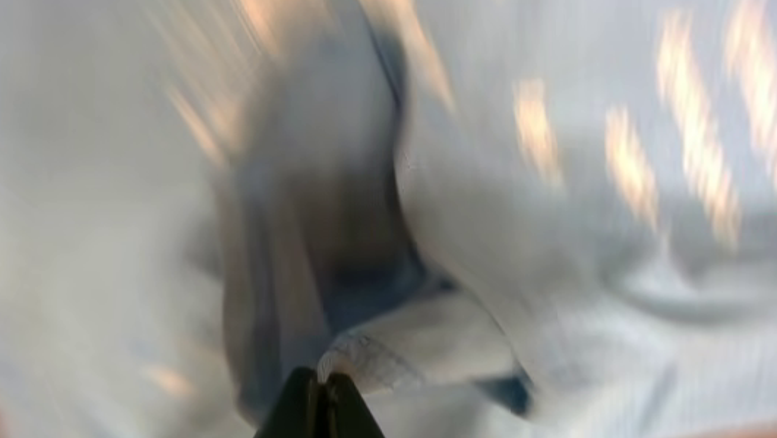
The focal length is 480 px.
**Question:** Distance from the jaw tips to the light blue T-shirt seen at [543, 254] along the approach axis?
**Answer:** 0.064m

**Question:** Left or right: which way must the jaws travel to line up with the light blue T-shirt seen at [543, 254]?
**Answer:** Right

